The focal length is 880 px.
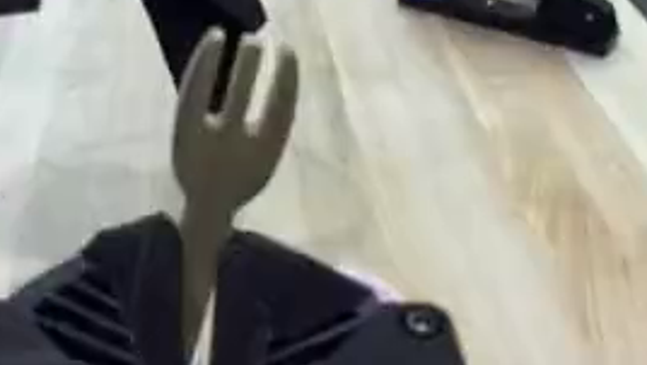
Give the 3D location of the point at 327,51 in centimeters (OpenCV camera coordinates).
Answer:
(0.1, -10.8, 74.3)

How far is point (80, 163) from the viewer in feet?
1.99

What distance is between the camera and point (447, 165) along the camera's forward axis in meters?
0.62

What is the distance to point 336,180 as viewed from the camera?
60.1 centimetres

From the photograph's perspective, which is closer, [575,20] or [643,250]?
[643,250]

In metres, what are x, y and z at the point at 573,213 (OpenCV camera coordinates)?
(0.153, 0.020, 0.582)

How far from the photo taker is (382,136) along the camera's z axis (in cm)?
64.3

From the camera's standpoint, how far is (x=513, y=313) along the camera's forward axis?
20.01 inches

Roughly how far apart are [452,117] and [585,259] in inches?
6.41

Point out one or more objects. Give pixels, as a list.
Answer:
- fork (228,136)

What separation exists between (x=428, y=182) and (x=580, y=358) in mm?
163

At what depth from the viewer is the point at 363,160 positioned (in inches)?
24.42

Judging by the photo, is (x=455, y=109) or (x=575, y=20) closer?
(x=455, y=109)

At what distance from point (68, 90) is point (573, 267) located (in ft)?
1.29

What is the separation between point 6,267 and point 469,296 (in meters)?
0.28

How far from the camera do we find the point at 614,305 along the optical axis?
1.699 ft

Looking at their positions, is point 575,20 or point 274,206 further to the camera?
point 575,20

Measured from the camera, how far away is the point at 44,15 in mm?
787
